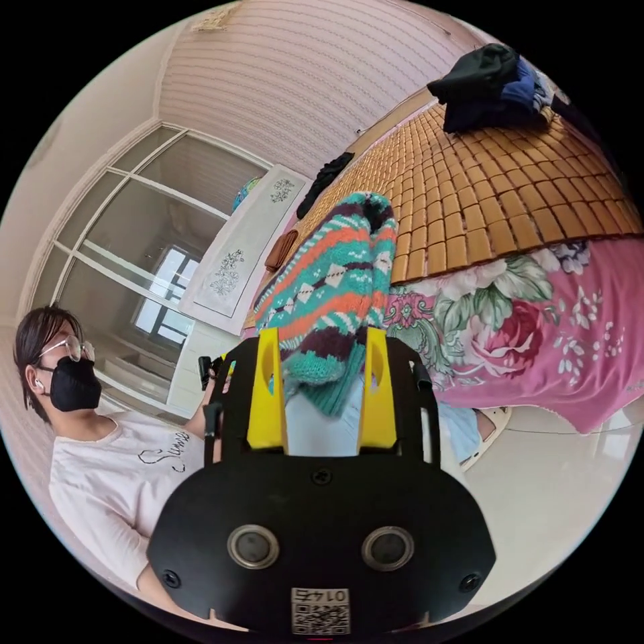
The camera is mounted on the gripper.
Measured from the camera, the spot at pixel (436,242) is 17.7 centimetres away.
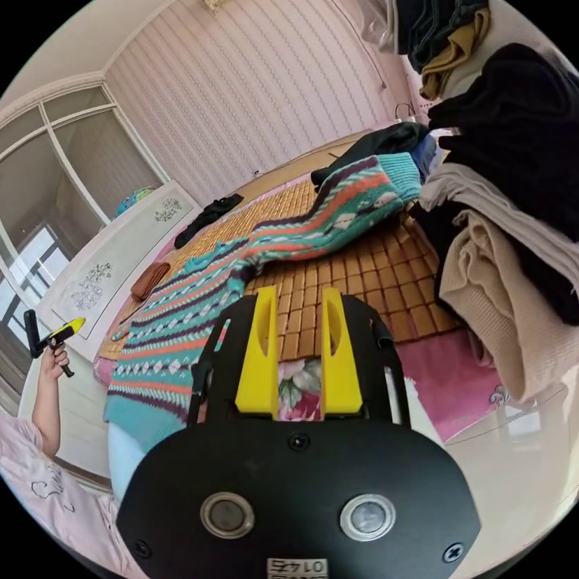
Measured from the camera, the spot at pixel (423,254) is 24.8 centimetres away.
